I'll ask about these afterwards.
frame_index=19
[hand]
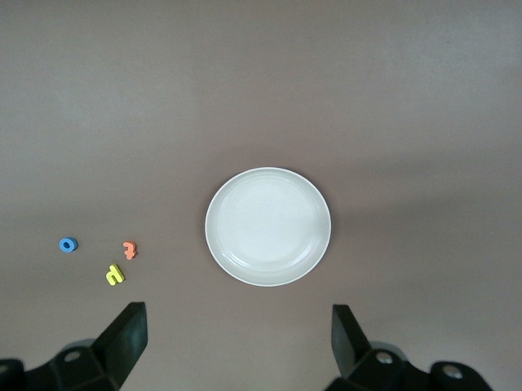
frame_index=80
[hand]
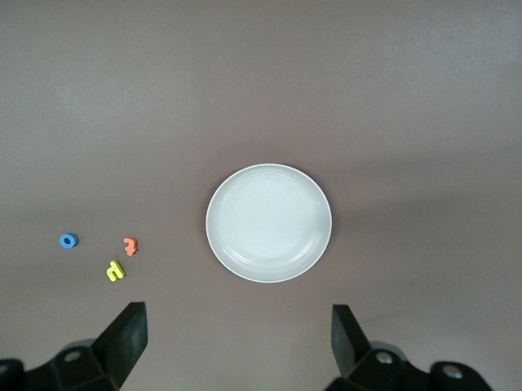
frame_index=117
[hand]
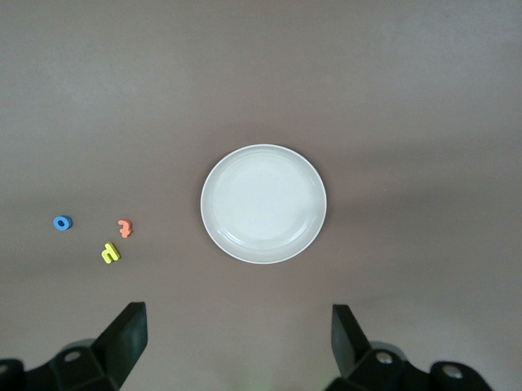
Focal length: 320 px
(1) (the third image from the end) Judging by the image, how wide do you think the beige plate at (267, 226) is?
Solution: Approximately 19.8 centimetres
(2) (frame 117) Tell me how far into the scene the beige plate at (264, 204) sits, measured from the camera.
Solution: Approximately 51.8 centimetres
